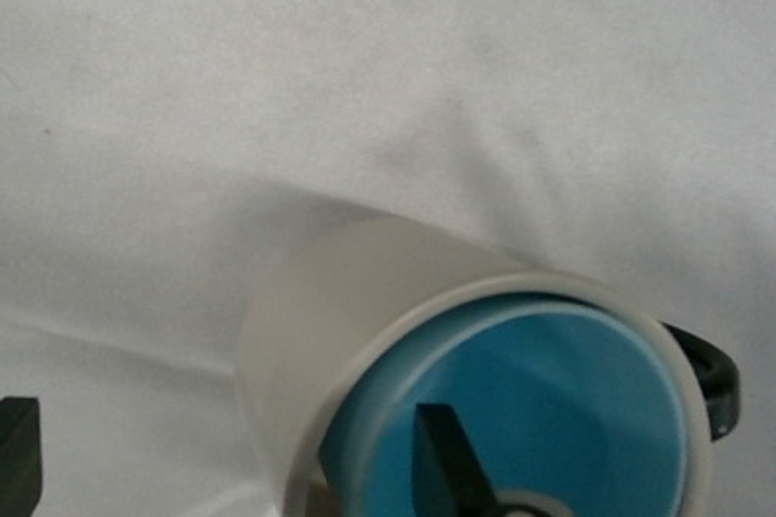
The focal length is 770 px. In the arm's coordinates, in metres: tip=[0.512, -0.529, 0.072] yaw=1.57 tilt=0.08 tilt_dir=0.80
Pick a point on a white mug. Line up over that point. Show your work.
White mug: at (301, 349)
Where the gripper would land: (227, 324)
Error right in the image ≈ 0.019 m
Error up in the image ≈ 0.012 m (as if seen from straight overhead; perspective puts the point's pixel below the landing spot)
Image right, in the arm's axes = (cos(yaw), sin(yaw)) = (cos(1.57), sin(1.57)) = (0.001, 1.000)
Image up, in the arm's axes = (-sin(yaw), cos(yaw)) = (-1.000, 0.001)
Move = error right × image right + error up × image up = 0.019 × (0.001, 1.000) + 0.012 × (-1.000, 0.001) = (-0.012, 0.019) m
New position = tip + move = (0.512, -0.529) + (-0.012, 0.019) = (0.500, -0.510) m
Distance to move = √((-0.012)² + 0.019²) = 0.022 m
Lined up already (within 0.02 m)? 0.022 ≥ 0.02, so no
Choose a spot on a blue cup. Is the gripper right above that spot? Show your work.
Blue cup: at (527, 446)
Where the gripper would land: (227, 324)
Error right in the image ≈ 0.082 m
Error up in the image ≈ -0.025 m
Image right, in the arm's axes = (cos(yaw), sin(yaw)) = (cos(1.57), sin(1.57)) = (0.001, 1.000)
Image up, in the arm's axes = (-sin(yaw), cos(yaw)) = (-1.000, 0.001)
Move = error right × image right + error up × image up = 0.082 × (0.001, 1.000) + (-0.025) × (-1.000, 0.001) = (0.025, 0.082) m
New position = tip + move = (0.512, -0.529) + (0.025, 0.082) = (0.537, -0.447) m
Distance to move = √(0.025² + 0.082²) = 0.086 m
Lined up (within 0.02 m)? 0.086 ≥ 0.02, so no
